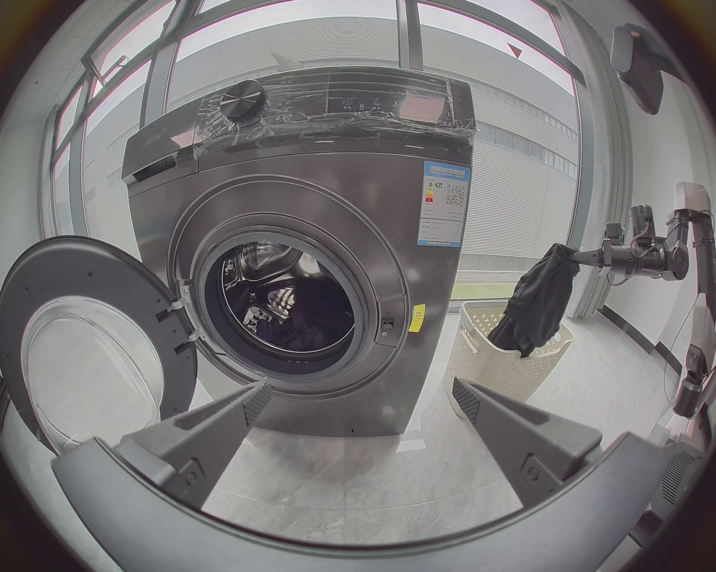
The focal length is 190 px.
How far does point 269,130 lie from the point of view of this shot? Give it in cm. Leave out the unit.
18.2
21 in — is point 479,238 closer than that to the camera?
No
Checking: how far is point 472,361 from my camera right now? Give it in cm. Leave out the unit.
48.9
